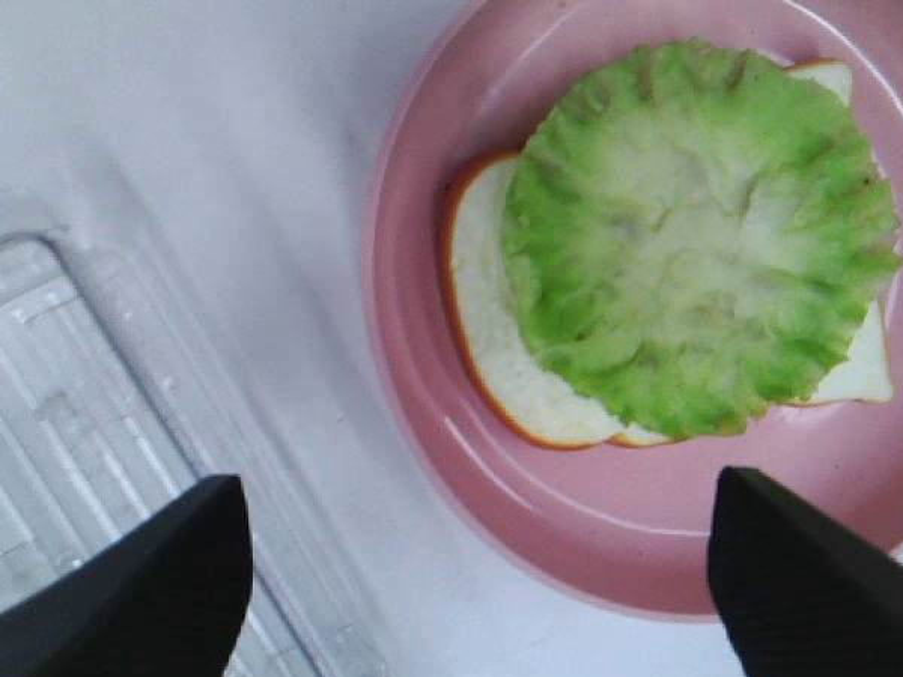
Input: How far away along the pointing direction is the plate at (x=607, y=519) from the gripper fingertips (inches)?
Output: 4.2 inches.
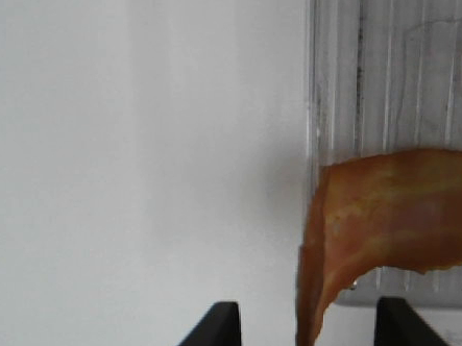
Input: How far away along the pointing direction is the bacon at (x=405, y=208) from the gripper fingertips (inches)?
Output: 2.8 inches.
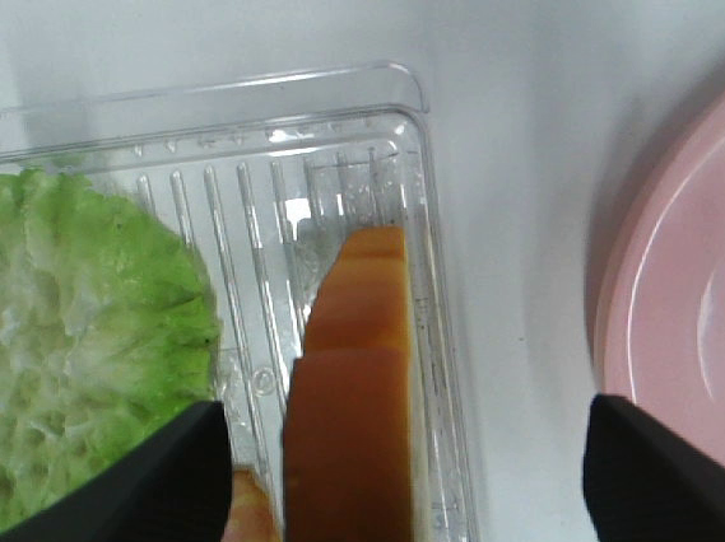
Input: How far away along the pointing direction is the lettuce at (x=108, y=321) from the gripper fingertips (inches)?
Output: 3.5 inches.
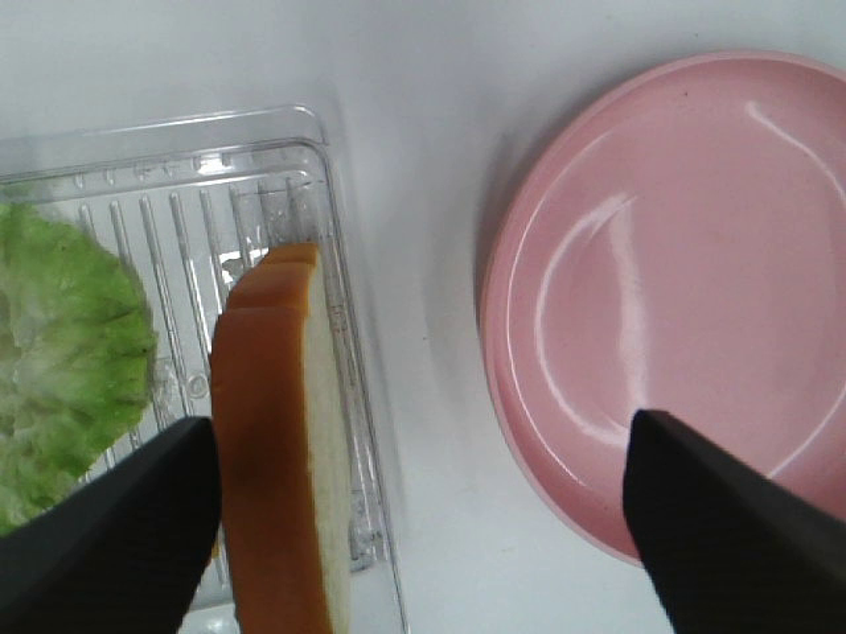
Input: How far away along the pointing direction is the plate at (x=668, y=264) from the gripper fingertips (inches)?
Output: 6.4 inches.
